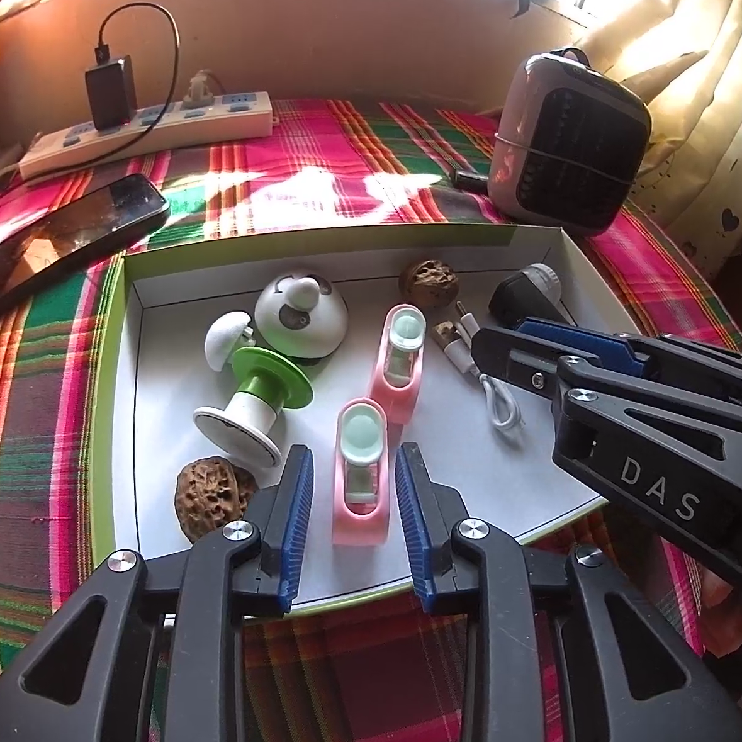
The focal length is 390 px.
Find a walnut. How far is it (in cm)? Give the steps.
Location: (427, 285)
Edges: (399, 288), (457, 280)
Span in pixels = √((457 - 399)² + (288 - 280)²) = 59 px
True span ≈ 2.8 cm
Distance = focal length · true span / span in pixels = 390 · 2.8 / 59 = 18.5 cm
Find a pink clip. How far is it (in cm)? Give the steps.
Location: (360, 510)
Edges: (334, 471), (387, 472)
Span in pixels = √((387 - 334)² + (472 - 471)²) = 53 px
True span ≈ 1.7 cm
Distance = focal length · true span / span in pixels = 390 · 1.7 / 53 = 12.5 cm
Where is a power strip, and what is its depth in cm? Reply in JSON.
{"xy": [235, 114], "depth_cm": 27.7}
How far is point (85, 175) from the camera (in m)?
0.254
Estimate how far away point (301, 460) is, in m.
0.110
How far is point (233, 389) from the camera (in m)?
0.154
